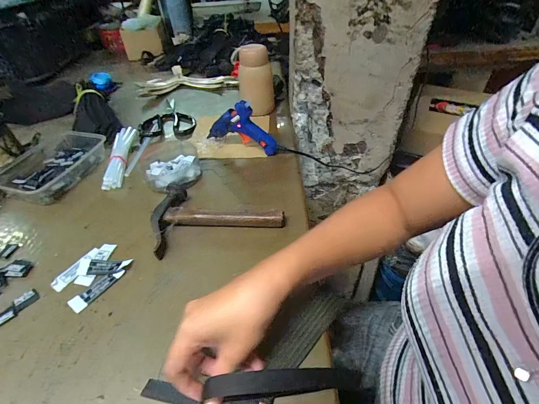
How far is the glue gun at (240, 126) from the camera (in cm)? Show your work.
Edges: (211, 126), (279, 146)
Actual size across the line of sight ≈ 12.9 cm
Size in pixels = sqrt((279 - 211)^2 + (146 - 126)^2) = 71 px
Focal length ≈ 290 px
Distance from the camera = focal length * actual size / size in pixels = 290 * 12.9 / 71 = 52.7 cm
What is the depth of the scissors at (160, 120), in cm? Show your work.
Edges: (138, 125), (196, 125)
Actual size across the line of sight ≈ 13.3 cm
Size in pixels = 196 - 138 = 58 px
Distance from the camera = focal length * actual size / size in pixels = 290 * 13.3 / 58 = 66.5 cm
